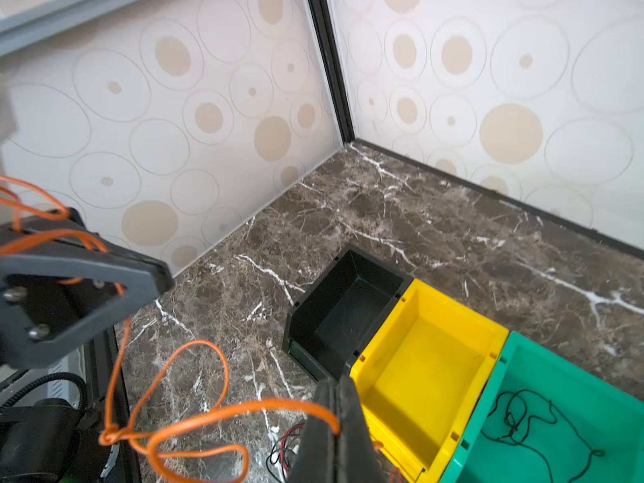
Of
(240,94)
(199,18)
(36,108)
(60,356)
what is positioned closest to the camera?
(60,356)

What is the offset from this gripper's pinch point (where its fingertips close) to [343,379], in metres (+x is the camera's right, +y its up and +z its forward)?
(0.003, 0.006, -0.004)

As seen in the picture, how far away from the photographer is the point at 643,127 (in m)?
0.322

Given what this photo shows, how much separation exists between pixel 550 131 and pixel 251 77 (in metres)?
0.579

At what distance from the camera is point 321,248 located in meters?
0.554

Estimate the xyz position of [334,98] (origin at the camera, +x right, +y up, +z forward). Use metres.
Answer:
(0.036, 0.367, 0.732)

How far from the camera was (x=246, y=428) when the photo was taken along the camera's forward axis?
0.390 meters

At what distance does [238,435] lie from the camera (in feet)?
1.271

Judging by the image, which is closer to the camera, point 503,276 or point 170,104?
point 503,276

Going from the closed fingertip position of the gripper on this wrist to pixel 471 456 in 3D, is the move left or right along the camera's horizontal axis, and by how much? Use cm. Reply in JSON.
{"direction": "right", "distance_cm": 16.3}

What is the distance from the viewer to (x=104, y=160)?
1.698ft

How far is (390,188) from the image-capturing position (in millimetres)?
604

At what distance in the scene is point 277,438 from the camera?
0.371m

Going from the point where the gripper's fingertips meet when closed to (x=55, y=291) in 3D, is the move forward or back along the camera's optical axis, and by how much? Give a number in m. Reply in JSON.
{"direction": "forward", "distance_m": 0.057}

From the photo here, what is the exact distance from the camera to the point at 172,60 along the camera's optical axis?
0.511m

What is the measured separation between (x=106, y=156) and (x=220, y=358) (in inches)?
15.87

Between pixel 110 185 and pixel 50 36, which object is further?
pixel 110 185

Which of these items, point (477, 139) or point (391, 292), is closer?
point (391, 292)

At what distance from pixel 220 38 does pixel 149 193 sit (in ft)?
1.073

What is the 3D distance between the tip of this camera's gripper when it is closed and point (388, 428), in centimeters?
26.6

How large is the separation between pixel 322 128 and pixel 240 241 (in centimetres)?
38.1

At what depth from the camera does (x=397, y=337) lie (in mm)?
369

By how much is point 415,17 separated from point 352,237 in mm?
389

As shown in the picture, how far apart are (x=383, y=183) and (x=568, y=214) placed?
1.132 feet

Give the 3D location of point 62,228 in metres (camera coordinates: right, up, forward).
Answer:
(-0.143, 0.007, 0.157)

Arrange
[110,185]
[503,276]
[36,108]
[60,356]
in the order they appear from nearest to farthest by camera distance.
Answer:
[60,356]
[503,276]
[36,108]
[110,185]

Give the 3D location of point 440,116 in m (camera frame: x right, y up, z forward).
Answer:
(0.247, 0.242, 0.546)
